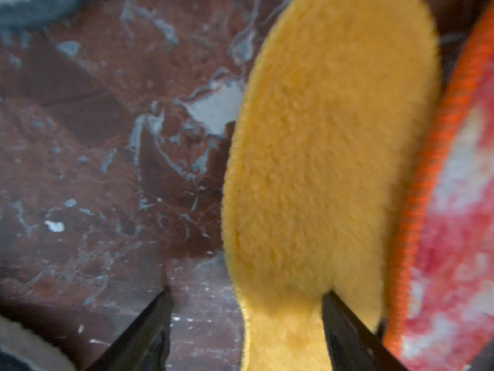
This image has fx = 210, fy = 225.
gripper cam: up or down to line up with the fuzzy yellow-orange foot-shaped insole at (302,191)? up
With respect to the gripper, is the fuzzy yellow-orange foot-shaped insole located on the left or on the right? right
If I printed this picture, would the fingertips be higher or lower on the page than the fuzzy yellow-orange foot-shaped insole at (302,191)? lower
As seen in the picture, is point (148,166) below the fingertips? no
